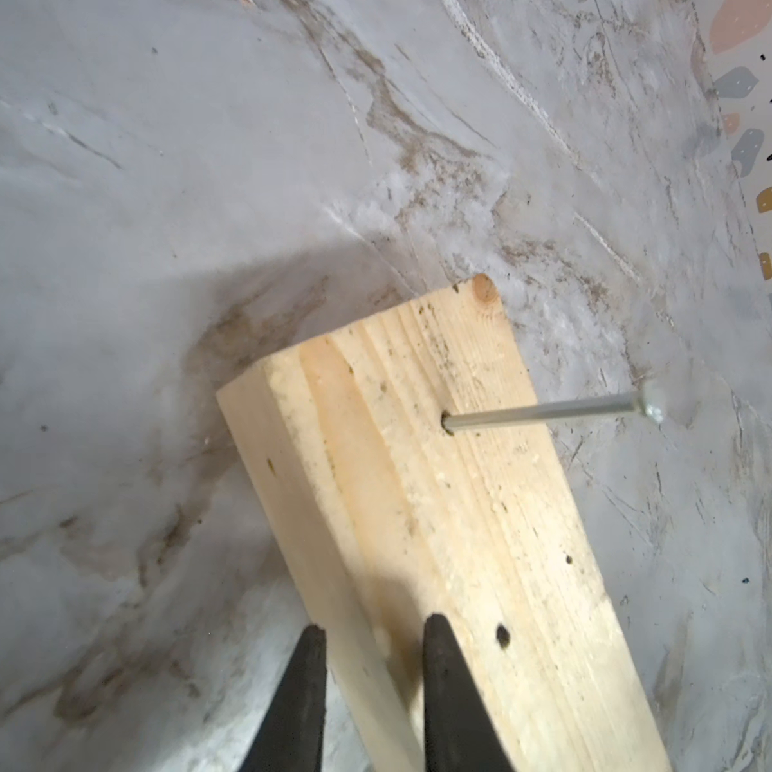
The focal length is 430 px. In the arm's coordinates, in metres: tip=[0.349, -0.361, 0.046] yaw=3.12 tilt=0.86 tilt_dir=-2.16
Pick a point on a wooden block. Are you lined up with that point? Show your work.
Wooden block: at (423, 521)
Spot straight below the gripper: (357, 647)
Error right in the image ~ 0.012 m
Error up in the image ~ 0.025 m
Image right, in the arm's axes = (cos(yaw), sin(yaw)) = (cos(3.12), sin(3.12)) = (-1.000, 0.022)
Image up, in the arm's axes = (-sin(yaw), cos(yaw)) = (-0.022, -1.000)
Move = error right * image right + error up * image up = 0.012 * (-1.000, 0.022) + 0.025 * (-0.022, -1.000) = (-0.013, -0.025) m
Goal = tip + move = (0.349, -0.361) + (-0.013, -0.025) = (0.336, -0.386) m
Distance to move = sqrt((-0.013)**2 + (-0.025)**2) = 0.028 m
Lined up (within 0.02 m)? 0.028 >= 0.02, so no
